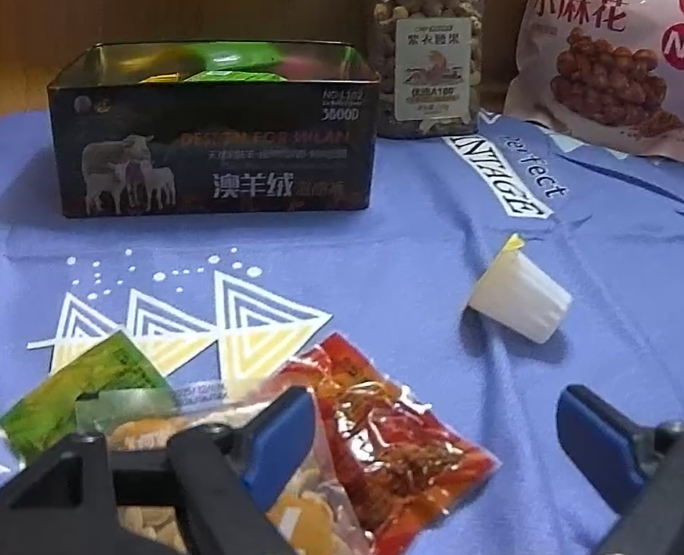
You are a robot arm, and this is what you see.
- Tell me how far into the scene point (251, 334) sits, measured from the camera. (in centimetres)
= 27.5
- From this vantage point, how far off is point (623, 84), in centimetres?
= 45.8
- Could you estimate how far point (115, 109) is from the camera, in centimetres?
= 31.2
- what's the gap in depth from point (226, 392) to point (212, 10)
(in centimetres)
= 24.2
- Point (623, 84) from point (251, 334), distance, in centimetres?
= 39.7
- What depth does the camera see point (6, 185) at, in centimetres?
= 36.1
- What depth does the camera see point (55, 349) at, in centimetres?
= 25.3
